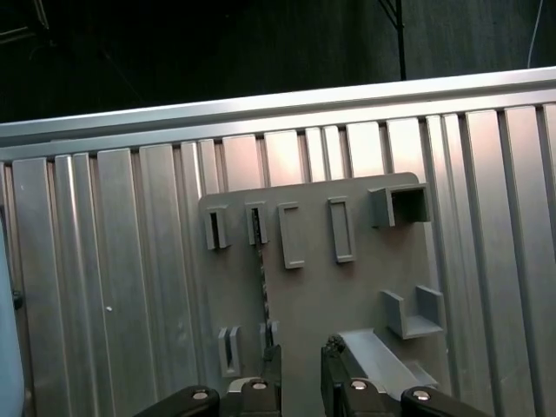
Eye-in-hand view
> How far do you reckon the spot at <431, 267> is from the grey fixture plate at pixel <347, 295>? Answer in a sentence.
The distance from the spot at <431, 267> to the grey fixture plate at pixel <347, 295> is 87 millimeters.
> Work out how far the grey fixture plate at pixel <347, 295> is from the camera's viewpoint. Answer in a sentence.
The distance from the camera to the grey fixture plate at pixel <347, 295> comes out to 320 millimeters.
> Report the depth value at the spot at <431, 267>. Answer in a sentence.
The distance from the camera to the spot at <431, 267> comes out to 330 millimeters.
> If I drew a straight line from the spot at <514, 312> to the spot at <145, 149>, how long would it be? Answer in a sentence.
The direct distance between the spot at <514, 312> and the spot at <145, 149> works out to 388 millimeters.
> How much is the distance from the spot at <499, 395> to the spot at <275, 368>? Answer in a sentence.
The distance separating the spot at <499, 395> and the spot at <275, 368> is roughly 316 millimeters.
> What's the spatial distance between the spot at <494, 346> and the spot at <502, 29>? Answer in a sentence.
As the crow flies, the spot at <494, 346> to the spot at <502, 29> is 1311 millimeters.
> depth from camera for the spot at <514, 312>
Answer in a sentence.
Seen from the camera, the spot at <514, 312> lies at a depth of 332 millimeters.
> Quick one: depth of the spot at <494, 346>? Answer in a sentence.
The estimated depth of the spot at <494, 346> from the camera is 331 millimeters.
